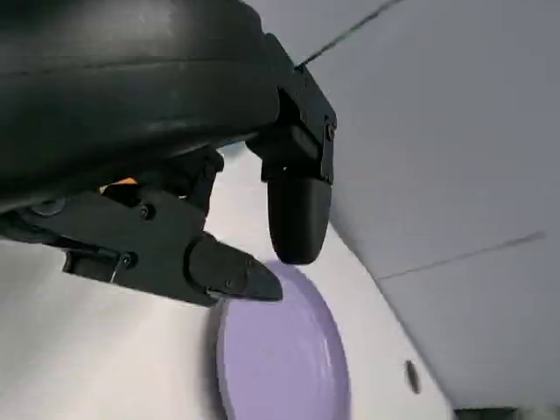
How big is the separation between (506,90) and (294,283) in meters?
0.345

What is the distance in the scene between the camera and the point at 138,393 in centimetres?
20.8

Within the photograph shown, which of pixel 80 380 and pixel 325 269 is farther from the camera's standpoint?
pixel 325 269

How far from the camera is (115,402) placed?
0.644 feet

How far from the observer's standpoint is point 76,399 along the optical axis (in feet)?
0.598

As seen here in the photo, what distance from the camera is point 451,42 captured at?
0.415 m

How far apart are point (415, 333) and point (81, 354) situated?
0.542m

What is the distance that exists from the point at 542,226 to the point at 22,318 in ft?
1.848

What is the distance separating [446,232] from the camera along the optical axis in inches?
20.14

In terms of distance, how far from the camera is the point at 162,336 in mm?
238

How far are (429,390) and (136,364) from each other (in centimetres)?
50.7

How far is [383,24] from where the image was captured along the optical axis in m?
0.431

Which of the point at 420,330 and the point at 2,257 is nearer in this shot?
the point at 2,257

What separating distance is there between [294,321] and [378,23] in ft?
1.237

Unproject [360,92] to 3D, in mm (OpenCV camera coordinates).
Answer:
(105, -165, 474)

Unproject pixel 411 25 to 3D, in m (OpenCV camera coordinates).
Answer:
(0.157, -0.230, 0.422)

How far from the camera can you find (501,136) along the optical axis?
0.434 m

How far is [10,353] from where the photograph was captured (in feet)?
0.557

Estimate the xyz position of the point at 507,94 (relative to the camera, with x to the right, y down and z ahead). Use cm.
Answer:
(27.1, -14.2, 41.4)

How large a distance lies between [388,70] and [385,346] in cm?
38.9
